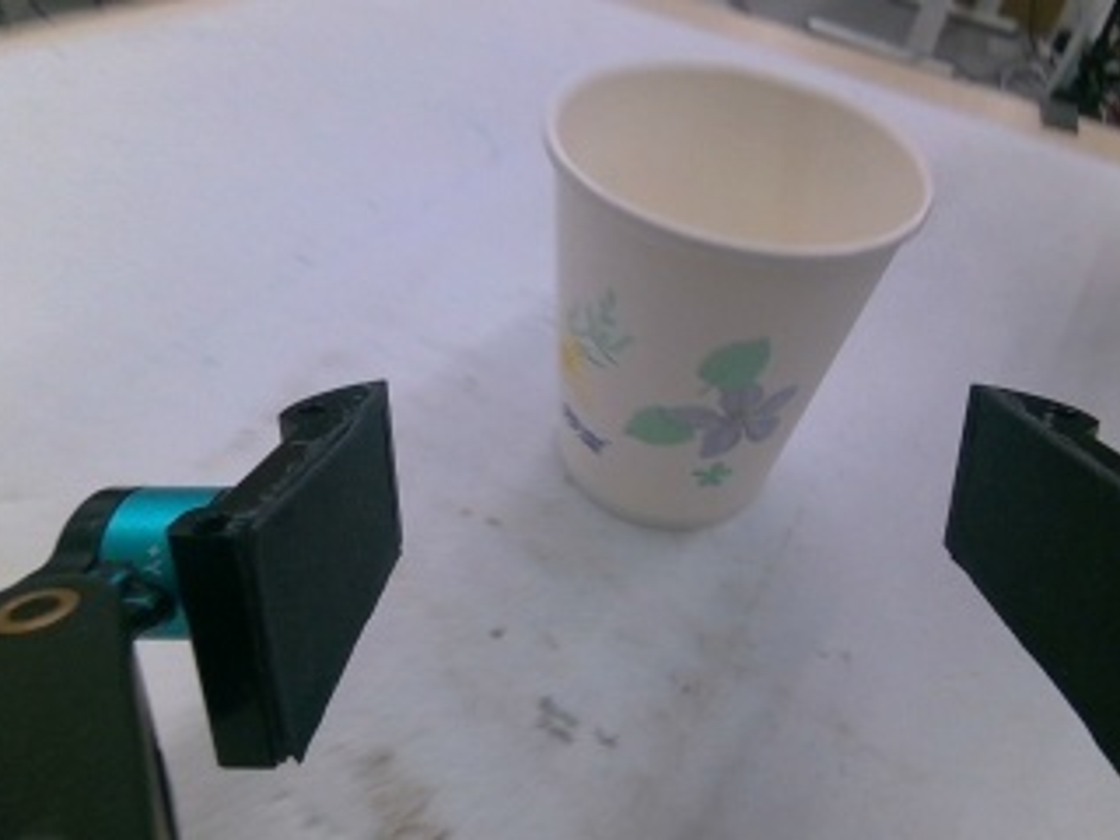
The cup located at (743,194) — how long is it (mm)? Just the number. 92
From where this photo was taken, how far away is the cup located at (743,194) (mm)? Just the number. 166
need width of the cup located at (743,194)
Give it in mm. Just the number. 57
